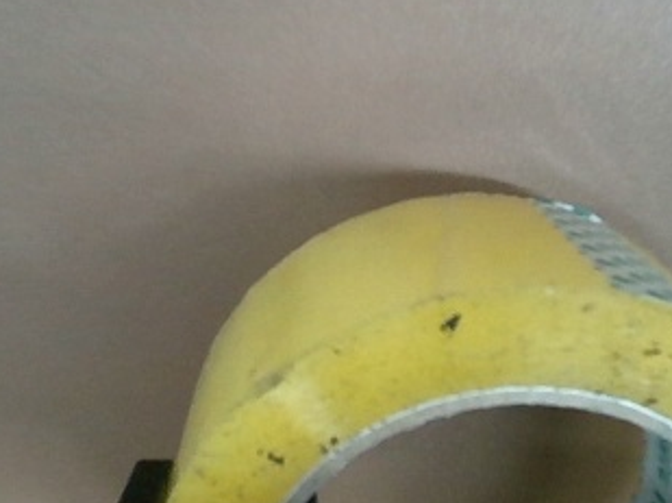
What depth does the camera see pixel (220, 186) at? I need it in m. 0.173 m.
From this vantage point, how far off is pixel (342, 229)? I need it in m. 0.160 m.
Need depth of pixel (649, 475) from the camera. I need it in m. 0.182 m.
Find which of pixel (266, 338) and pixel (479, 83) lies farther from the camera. Pixel (479, 83).
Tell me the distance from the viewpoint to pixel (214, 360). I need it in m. 0.157 m.
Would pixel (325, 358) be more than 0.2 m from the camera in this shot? Nope.
